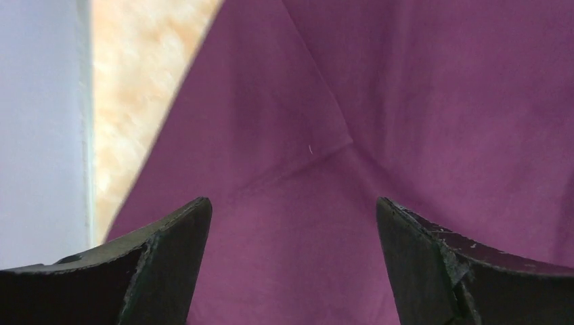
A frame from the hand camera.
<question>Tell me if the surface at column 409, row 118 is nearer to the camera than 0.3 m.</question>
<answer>yes</answer>
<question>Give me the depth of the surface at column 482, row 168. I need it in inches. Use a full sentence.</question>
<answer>From the lens, the surface at column 482, row 168 is about 8.3 in away.</answer>
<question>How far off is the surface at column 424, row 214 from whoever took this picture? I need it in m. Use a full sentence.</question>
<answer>From the lens, the surface at column 424, row 214 is about 0.223 m away.</answer>
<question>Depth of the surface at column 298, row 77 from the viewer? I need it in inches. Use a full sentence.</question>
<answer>Relative to the camera, the surface at column 298, row 77 sits at a depth of 8.8 in.</answer>
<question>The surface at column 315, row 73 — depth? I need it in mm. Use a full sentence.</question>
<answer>Relative to the camera, the surface at column 315, row 73 sits at a depth of 221 mm.</answer>
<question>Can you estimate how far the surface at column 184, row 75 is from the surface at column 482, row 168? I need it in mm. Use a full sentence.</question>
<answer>Measured point to point, the surface at column 482, row 168 and the surface at column 184, row 75 are 243 mm apart.</answer>
